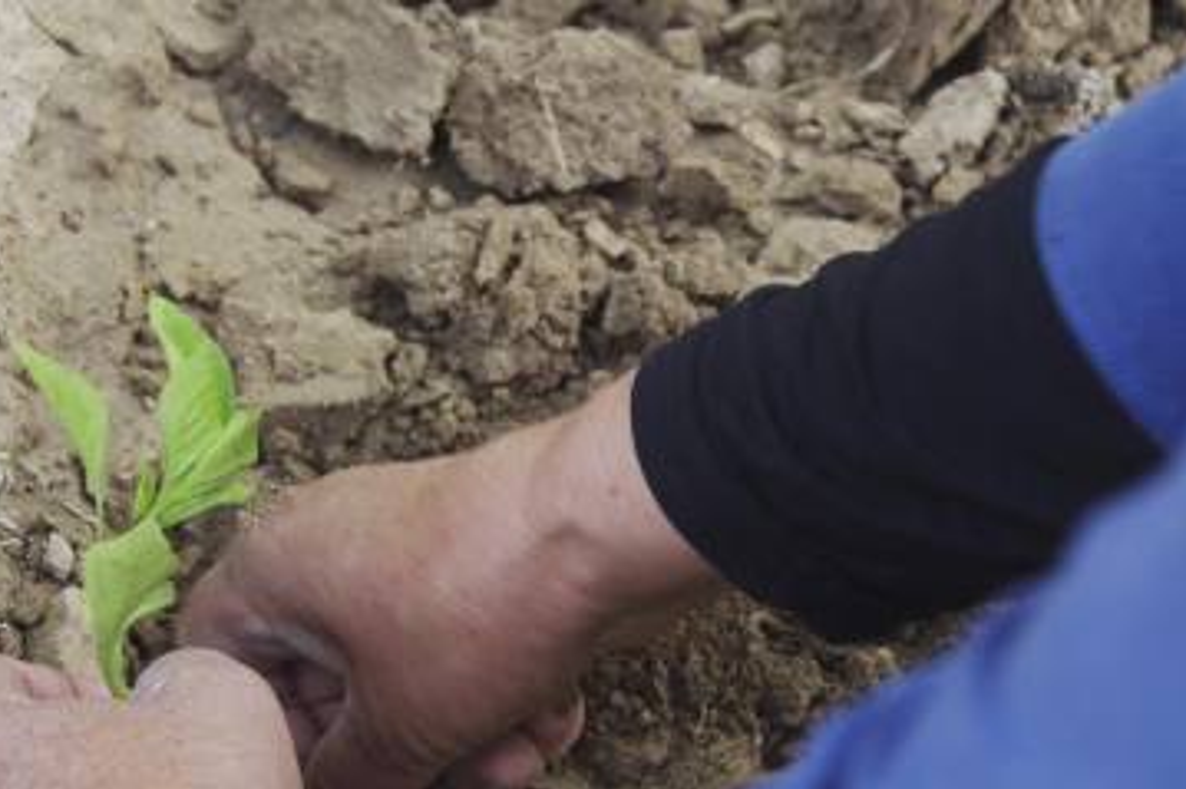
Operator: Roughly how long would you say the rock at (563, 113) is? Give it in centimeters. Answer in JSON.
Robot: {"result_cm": 7.7}
